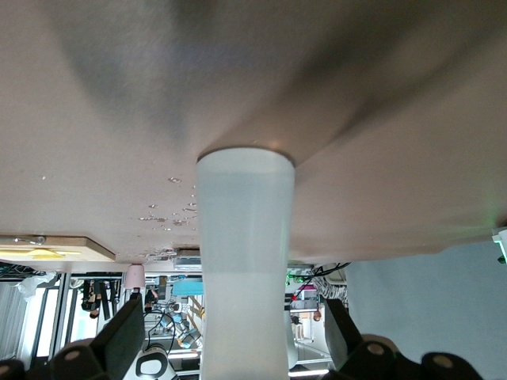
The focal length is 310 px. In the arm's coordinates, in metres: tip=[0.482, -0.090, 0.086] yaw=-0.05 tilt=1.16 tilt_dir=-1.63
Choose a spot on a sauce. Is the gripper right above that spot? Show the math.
Sauce: pixel (244, 237)
Going straight down, the gripper lands at: (237, 175)
Gap right in the picture ≈ 0.004 m
Gap up in the picture ≈ -0.008 m
Picture right, in the arm's axes = (cos(yaw), sin(yaw)) = (cos(-0.05), sin(-0.05)) = (0.999, -0.050)
Picture up, in the arm's axes = (-sin(yaw), cos(yaw)) = (0.050, 0.999)
Move = gap right * picture right + gap up * picture up = 0.004 * (0.999, -0.050) + (-0.008) * (0.050, 0.999) = (0.004, -0.008) m
New position = tip + move = (0.482, -0.090) + (0.004, -0.008) = (0.486, -0.098) m
Distance to move = sqrt(0.004^2 + (-0.008)^2) = 0.009 m
Lined up (within 0.02 m)? 0.009 < 0.02, so yes
